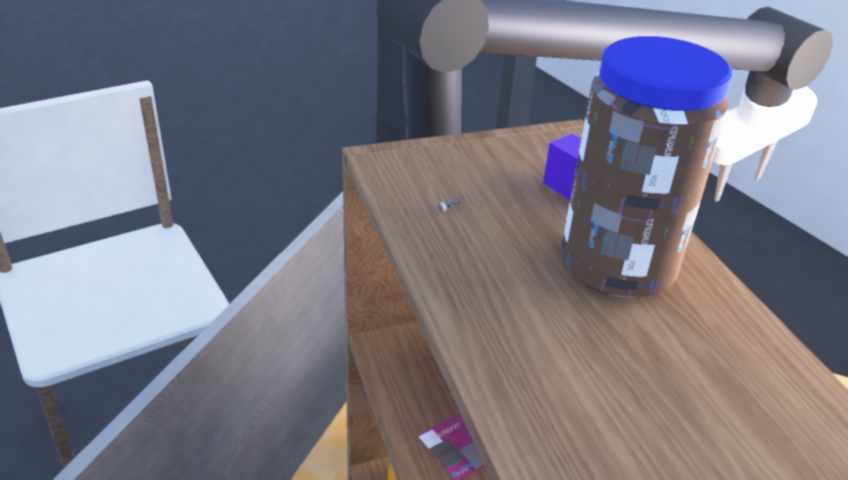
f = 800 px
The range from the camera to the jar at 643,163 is 0.44 m.
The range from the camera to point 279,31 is 4.27 m.
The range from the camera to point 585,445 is 0.41 m.
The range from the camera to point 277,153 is 3.24 m.
